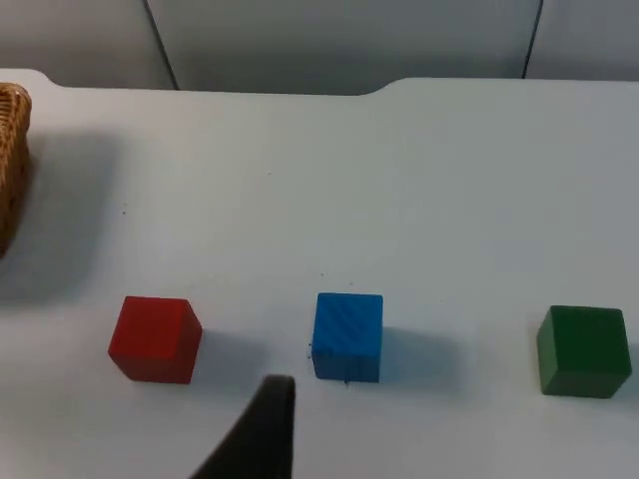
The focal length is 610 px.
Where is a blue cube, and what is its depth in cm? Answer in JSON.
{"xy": [349, 336], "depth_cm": 43.4}
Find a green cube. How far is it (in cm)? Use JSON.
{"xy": [585, 349], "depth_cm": 41.5}
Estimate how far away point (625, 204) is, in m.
0.540
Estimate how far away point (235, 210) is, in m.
0.574
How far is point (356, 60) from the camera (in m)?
0.678
